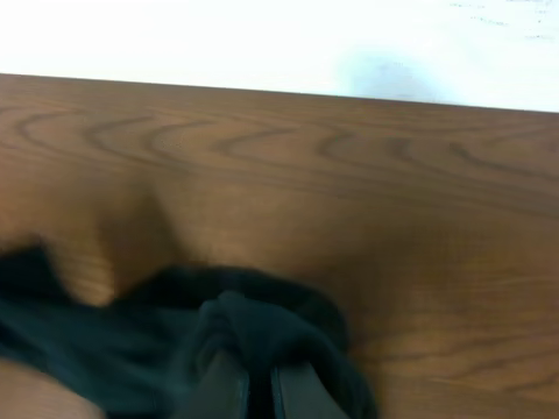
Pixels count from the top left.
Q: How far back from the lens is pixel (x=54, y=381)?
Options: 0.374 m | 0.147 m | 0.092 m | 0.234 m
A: 0.374 m
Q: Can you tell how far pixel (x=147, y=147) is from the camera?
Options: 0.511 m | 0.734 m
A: 0.511 m
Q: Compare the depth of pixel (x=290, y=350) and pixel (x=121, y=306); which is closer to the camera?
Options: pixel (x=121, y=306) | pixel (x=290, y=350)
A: pixel (x=290, y=350)
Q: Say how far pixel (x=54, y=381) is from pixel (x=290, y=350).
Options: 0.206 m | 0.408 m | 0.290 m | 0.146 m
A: 0.408 m
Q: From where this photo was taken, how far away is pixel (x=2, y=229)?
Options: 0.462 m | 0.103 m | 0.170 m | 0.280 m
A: 0.462 m
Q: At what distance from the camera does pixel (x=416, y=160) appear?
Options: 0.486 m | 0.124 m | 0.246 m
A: 0.486 m
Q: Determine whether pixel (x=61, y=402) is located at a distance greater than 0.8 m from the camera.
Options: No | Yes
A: No
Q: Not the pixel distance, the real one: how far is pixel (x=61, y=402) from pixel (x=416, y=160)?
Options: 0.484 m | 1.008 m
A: 0.484 m
